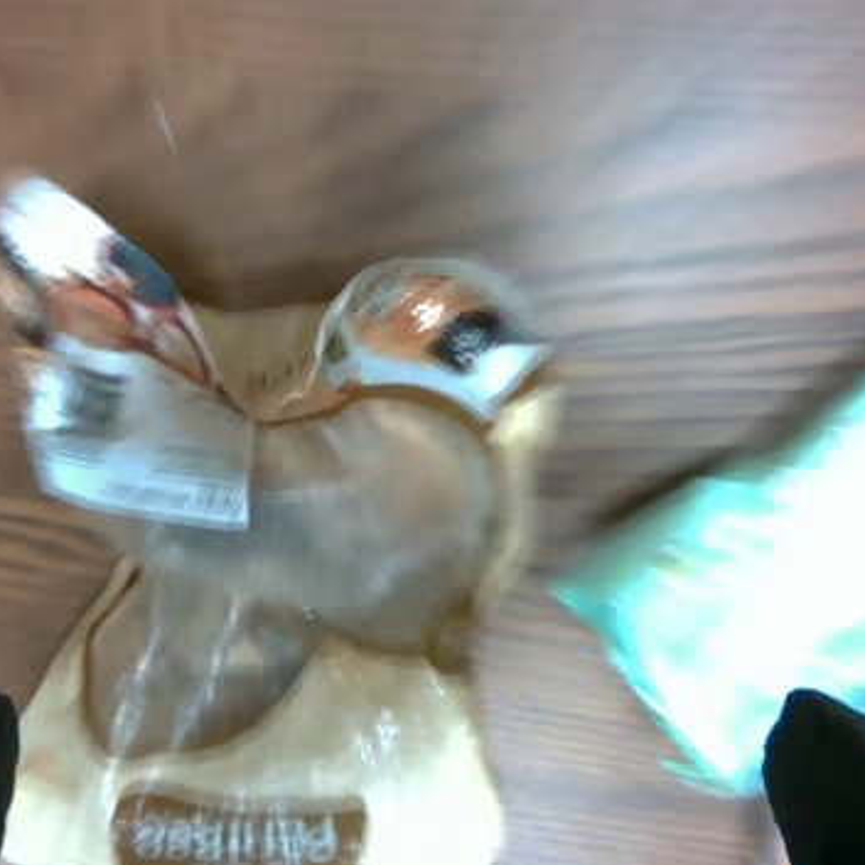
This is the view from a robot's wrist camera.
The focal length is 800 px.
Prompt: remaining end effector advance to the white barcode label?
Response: 87 millimeters

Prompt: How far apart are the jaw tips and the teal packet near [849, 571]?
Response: 155 millimeters

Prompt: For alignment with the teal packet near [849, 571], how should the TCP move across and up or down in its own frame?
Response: right 116 millimeters and down 44 millimeters

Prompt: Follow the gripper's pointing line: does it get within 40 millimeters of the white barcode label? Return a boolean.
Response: false

